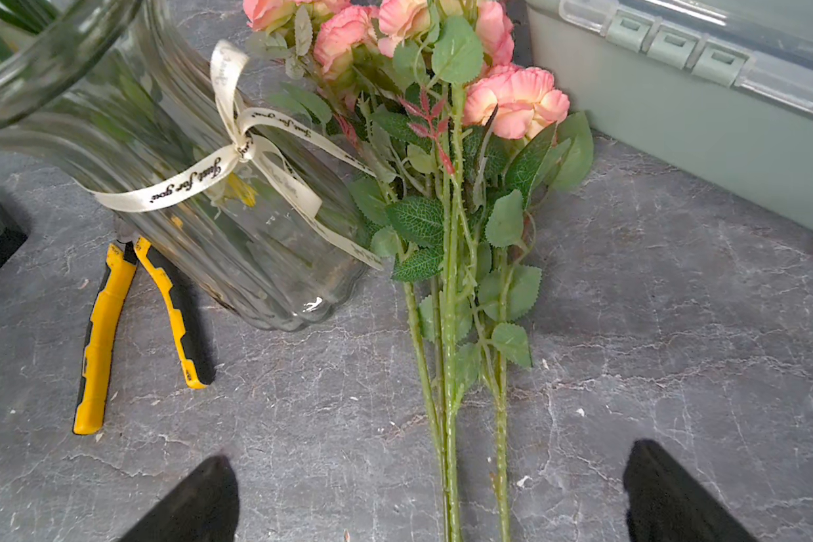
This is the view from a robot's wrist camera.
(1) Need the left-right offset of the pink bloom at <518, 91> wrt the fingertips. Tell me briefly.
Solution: From here, 53 mm right.
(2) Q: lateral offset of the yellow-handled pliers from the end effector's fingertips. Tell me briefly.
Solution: 219 mm left, more or less.
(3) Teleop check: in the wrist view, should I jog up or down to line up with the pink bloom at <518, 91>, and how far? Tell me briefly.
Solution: 45 mm up in the wrist view.
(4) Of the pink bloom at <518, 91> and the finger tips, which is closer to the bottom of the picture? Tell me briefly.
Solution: The finger tips are nearer the bottom of the picture than the pink bloom at <518, 91>.
